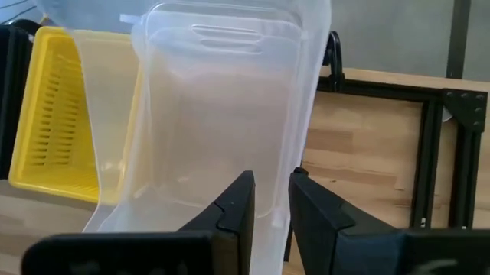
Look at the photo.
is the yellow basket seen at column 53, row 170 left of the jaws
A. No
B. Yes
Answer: B
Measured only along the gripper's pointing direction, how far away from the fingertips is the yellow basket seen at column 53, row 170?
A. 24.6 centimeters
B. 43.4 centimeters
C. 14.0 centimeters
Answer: C
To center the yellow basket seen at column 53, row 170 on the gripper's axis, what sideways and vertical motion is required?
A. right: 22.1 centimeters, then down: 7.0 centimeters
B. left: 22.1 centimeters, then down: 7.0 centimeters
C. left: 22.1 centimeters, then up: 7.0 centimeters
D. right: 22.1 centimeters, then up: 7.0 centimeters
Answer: B
